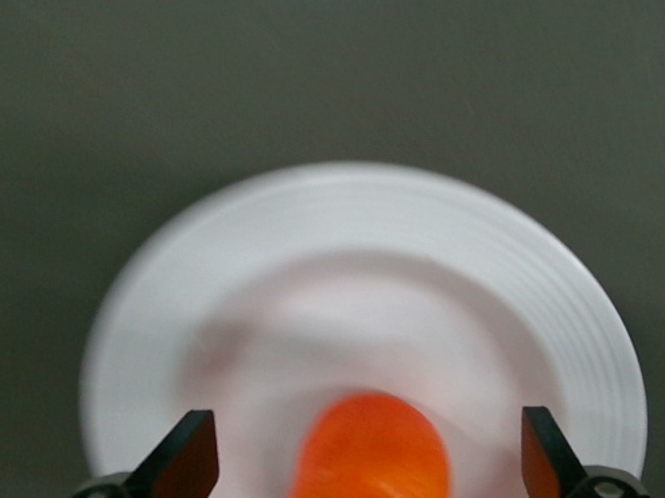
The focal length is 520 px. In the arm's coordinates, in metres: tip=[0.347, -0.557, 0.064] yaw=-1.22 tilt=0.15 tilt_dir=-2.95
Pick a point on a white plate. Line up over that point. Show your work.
White plate: pixel (508, 267)
Spot straight below the gripper: (383, 353)
Offset right in the image ≈ 0.049 m
Offset up in the image ≈ 0.045 m
Image right, in the arm's axes = (cos(yaw), sin(yaw)) = (cos(-1.22), sin(-1.22)) = (0.344, -0.939)
Image up, in the arm's axes = (-sin(yaw), cos(yaw)) = (0.939, 0.344)
Move = offset right × image right + offset up × image up = 0.049 × (0.344, -0.939) + 0.045 × (0.939, 0.344) = (0.059, -0.031) m
Target = tip + move = (0.347, -0.557) + (0.059, -0.031) = (0.406, -0.588) m
Distance to move = √(0.059² + (-0.031)²) = 0.067 m
Lined up to begin with (within 0.02 m)? 0.067 ≥ 0.02, so no
